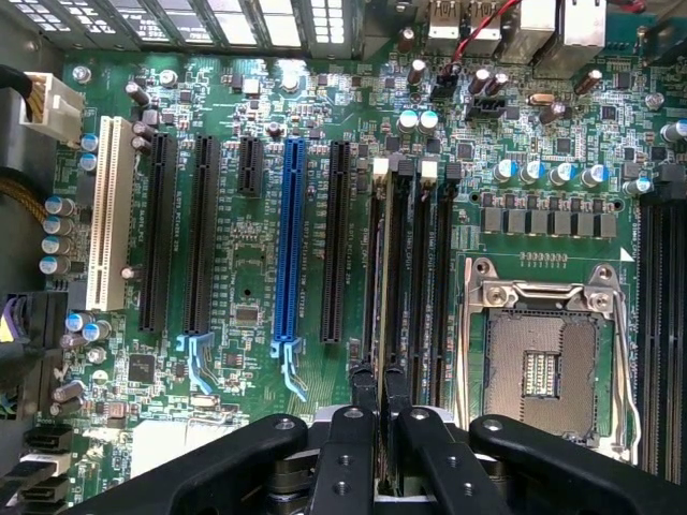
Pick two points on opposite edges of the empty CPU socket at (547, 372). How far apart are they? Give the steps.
Actual size ~ 4.7 cm
Edge pixels: (489, 370), (593, 374)
Size in pixels = sqrt((593 - 489)**2 + (374 - 370)**2) = 104 px
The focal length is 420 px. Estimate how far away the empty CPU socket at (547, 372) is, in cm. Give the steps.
Distance = focal length * actual size / size in pixels = 420 * 4.7 / 104 = 19.0 cm
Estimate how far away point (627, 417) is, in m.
0.186
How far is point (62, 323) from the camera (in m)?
0.190
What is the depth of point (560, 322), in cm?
18.9
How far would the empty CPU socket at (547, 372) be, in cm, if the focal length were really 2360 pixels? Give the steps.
Distance = focal length * actual size / size in pixels = 2360 * 4.7 / 104 = 106.7 cm
